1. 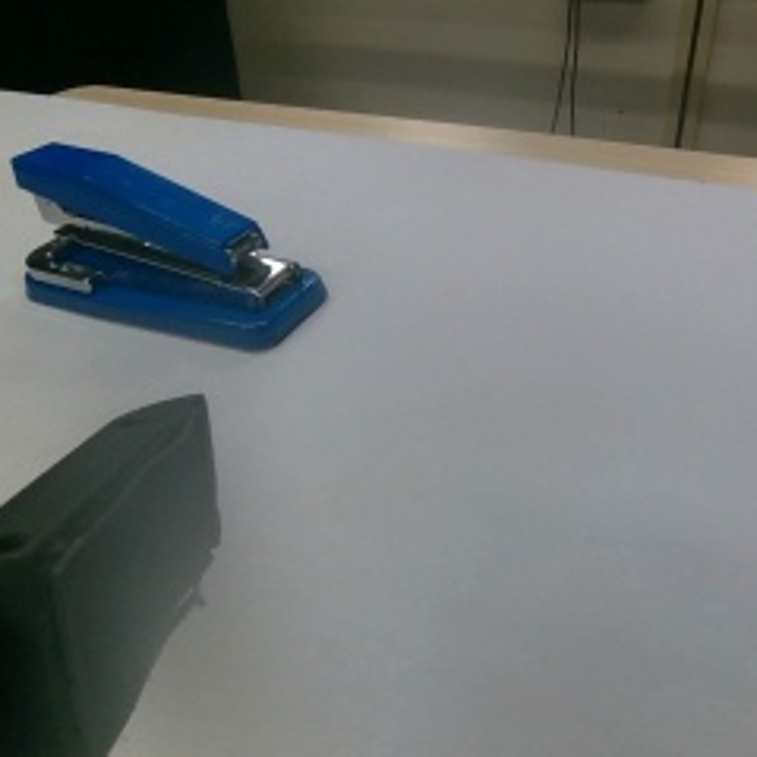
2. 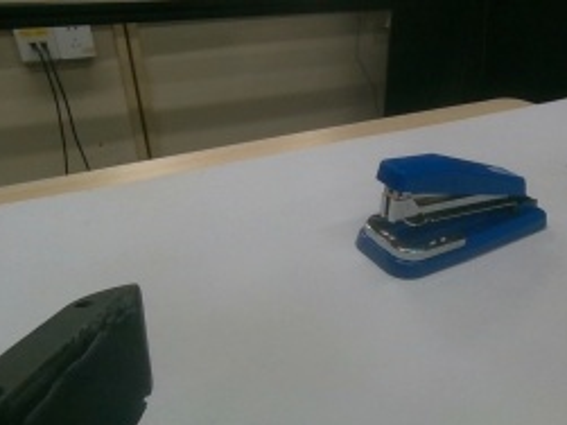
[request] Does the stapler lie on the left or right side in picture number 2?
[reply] right
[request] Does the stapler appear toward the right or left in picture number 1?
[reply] left
